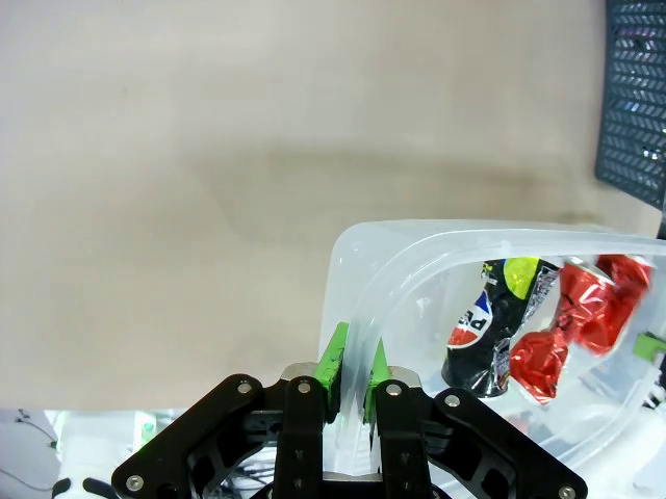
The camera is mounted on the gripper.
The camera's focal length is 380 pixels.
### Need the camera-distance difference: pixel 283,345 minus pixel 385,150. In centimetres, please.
About 5 centimeters

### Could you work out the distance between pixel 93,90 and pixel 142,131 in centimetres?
About 6 centimeters

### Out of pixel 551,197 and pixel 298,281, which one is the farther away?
Pixel 551,197

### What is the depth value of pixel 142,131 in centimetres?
About 27 centimeters

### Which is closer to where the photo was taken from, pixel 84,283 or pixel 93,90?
Pixel 93,90

